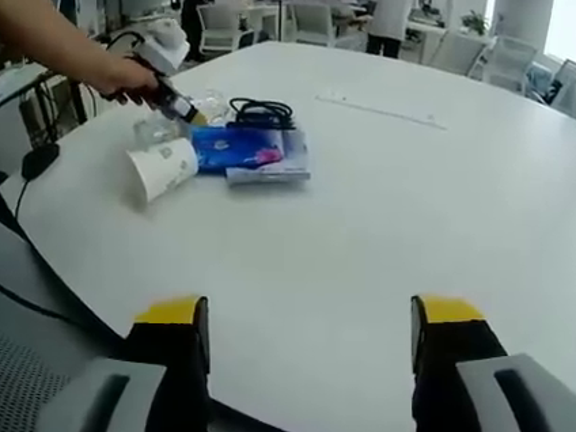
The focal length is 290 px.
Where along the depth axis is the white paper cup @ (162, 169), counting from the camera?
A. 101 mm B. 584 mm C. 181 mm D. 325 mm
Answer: D
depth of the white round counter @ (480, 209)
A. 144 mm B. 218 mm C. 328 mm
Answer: C
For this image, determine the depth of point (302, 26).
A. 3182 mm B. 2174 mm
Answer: B
